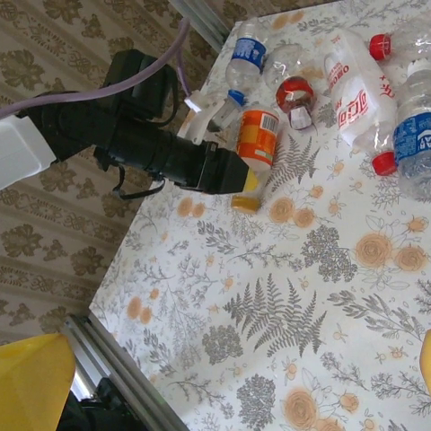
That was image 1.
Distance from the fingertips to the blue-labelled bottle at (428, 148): 31.9 centimeters.
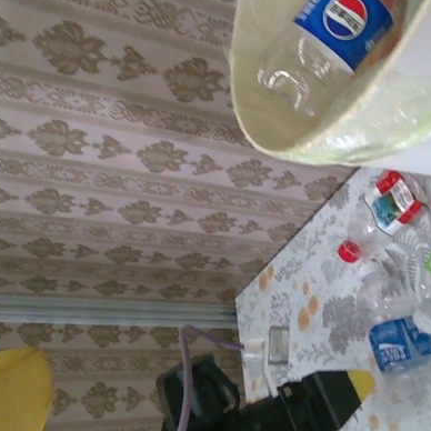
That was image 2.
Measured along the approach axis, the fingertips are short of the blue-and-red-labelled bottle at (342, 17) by 22.6 centimeters.
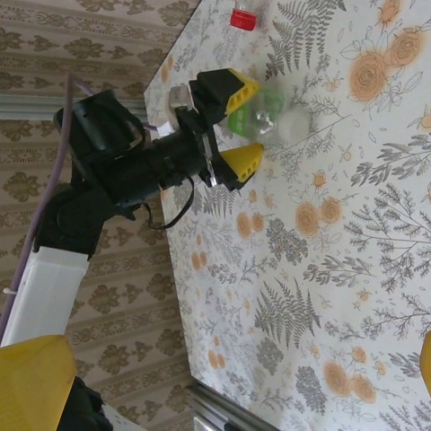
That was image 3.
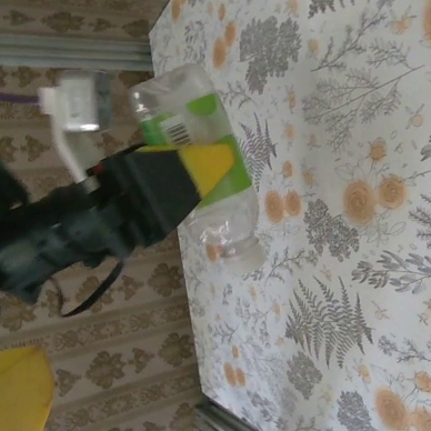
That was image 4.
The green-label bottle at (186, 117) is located 22.6 centimeters from the end effector's fingertips.
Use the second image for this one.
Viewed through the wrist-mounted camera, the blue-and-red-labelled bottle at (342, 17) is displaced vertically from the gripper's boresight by 6.1 centimeters up.
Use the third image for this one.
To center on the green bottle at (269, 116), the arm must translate right.
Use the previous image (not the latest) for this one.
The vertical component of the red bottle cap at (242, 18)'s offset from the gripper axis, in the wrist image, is 11.1 centimeters up.
